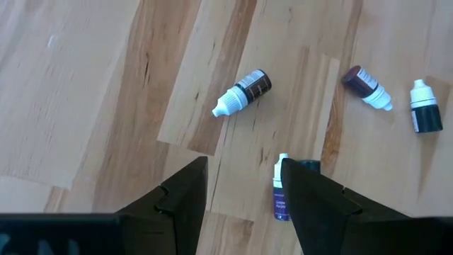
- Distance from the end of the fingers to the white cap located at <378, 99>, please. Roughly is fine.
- Approximately 15 cm.
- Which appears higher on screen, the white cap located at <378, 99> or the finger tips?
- The white cap located at <378, 99>.
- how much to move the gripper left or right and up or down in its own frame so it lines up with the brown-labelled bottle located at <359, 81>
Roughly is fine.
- 10 cm to the right; 3 cm up.
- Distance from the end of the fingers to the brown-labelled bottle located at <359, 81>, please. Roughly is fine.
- Approximately 14 cm.
